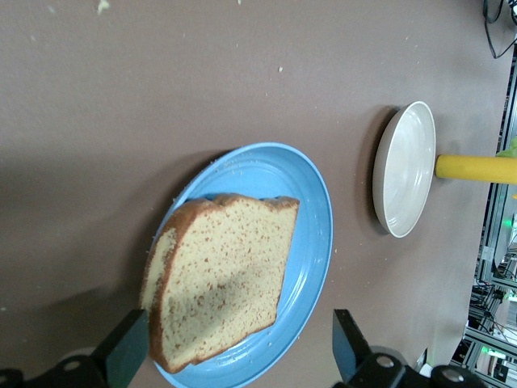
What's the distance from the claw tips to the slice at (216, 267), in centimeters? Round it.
about 4 cm
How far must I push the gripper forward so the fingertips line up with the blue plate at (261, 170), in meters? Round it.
about 0.10 m
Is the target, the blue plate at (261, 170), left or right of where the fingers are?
right
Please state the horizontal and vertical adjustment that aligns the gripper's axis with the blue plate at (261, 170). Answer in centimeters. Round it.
right by 1 cm, up by 8 cm
